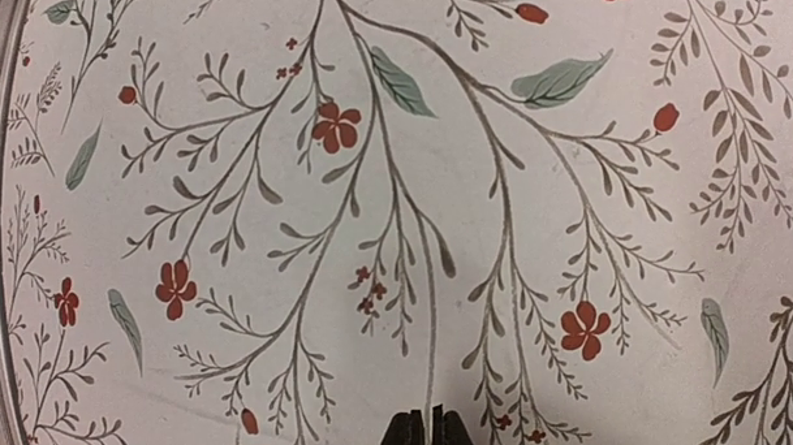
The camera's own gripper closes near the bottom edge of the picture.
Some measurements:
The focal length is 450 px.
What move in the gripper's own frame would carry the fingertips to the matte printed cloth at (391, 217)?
0.8cm left / 3.3cm up / 4.3cm forward
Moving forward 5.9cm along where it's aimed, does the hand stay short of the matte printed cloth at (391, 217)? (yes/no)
no
